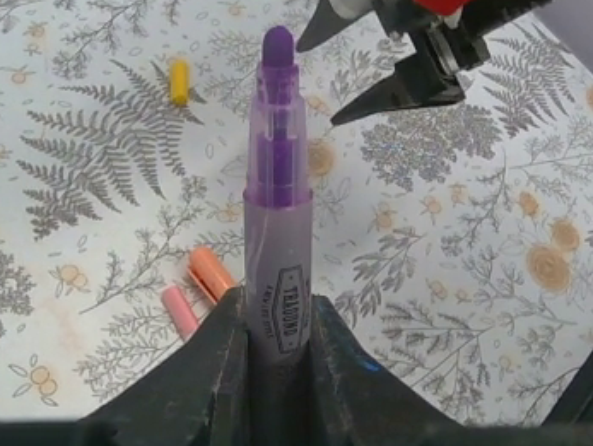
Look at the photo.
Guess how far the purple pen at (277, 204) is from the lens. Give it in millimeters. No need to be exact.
102 mm

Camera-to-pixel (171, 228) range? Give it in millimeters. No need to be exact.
422 mm

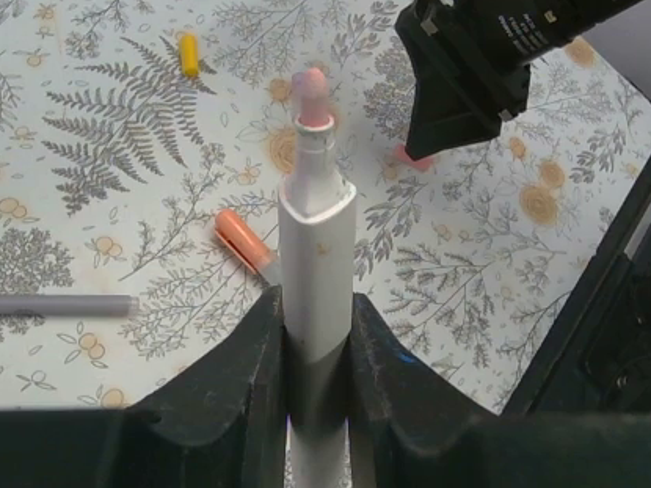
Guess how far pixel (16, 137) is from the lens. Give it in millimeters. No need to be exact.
383 mm

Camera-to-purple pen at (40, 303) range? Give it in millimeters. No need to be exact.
345 mm

